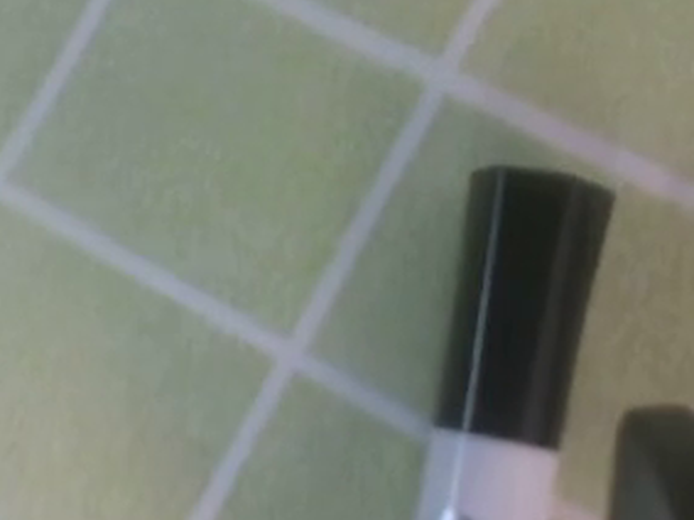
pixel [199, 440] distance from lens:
19.3cm.
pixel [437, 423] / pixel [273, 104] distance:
5.0cm.
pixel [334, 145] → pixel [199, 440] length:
4.3cm.
